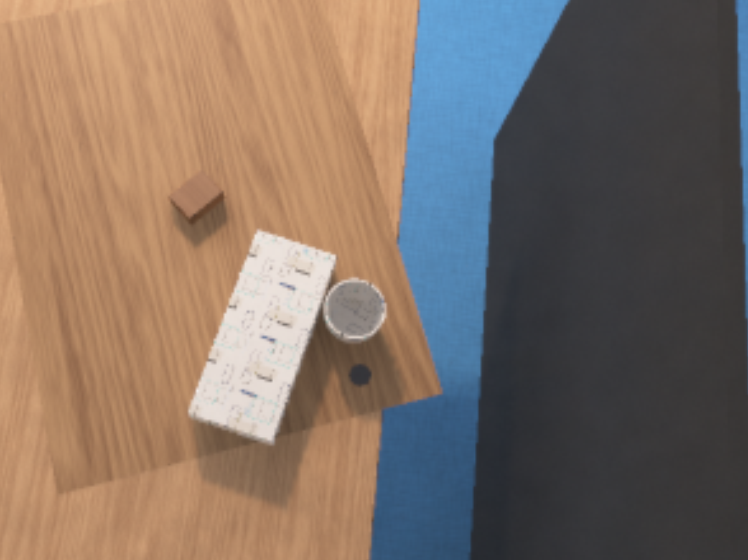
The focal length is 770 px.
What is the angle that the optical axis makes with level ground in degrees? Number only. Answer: 71
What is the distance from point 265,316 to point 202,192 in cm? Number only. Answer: 17.5
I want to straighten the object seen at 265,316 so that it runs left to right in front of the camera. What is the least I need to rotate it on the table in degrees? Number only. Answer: 73
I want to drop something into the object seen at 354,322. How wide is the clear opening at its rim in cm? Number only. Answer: 6.3
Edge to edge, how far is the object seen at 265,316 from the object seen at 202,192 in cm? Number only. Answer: 6.9
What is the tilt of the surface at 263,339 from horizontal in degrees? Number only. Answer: 0
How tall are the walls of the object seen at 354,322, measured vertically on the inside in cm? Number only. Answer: 4.7
